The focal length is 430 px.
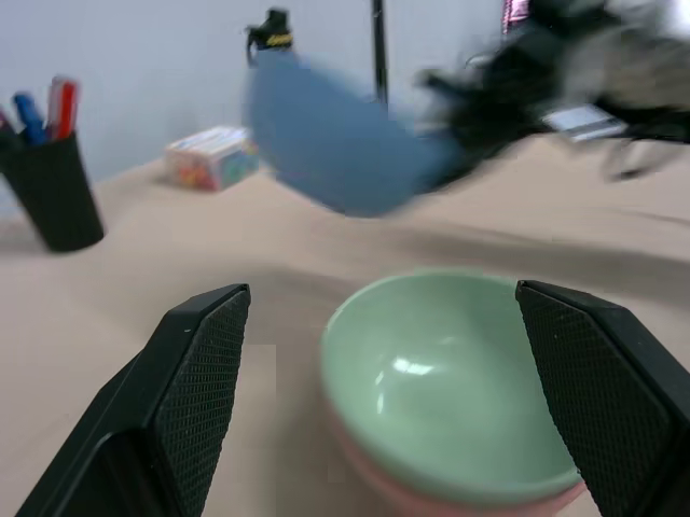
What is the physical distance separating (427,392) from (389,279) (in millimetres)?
70

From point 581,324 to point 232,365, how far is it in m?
0.067

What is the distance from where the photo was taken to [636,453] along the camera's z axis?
62mm

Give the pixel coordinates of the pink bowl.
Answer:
(474, 507)

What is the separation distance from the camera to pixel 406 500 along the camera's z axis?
166 millimetres

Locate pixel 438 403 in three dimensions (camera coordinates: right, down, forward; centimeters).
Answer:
(5.3, 8.2, 24.3)

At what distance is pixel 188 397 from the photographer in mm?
66

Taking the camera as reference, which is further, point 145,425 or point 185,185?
point 185,185

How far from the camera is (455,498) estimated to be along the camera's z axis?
6.06 inches

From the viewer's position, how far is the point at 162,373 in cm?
6.3

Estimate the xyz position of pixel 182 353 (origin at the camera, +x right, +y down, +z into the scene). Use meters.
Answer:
(-0.025, 0.015, 0.066)

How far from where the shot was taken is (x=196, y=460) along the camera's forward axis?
68 millimetres

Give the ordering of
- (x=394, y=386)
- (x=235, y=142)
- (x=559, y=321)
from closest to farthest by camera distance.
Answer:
(x=559, y=321) → (x=394, y=386) → (x=235, y=142)

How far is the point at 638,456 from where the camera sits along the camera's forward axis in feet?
0.202

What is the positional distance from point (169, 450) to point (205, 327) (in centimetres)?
2.0

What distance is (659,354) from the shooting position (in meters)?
0.065

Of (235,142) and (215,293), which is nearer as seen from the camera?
(215,293)

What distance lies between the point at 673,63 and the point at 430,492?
29.1 centimetres
